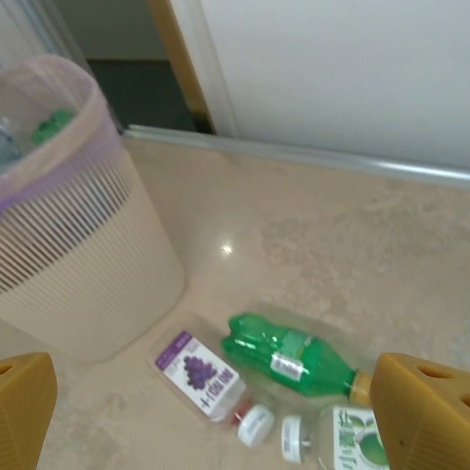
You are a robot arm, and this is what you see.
distance gripper fingertips→the green bottle @ (x=292, y=356)?
(A) 2.1 inches
(B) 6.9 inches
(C) 3.8 inches
(D) 12.4 inches
D
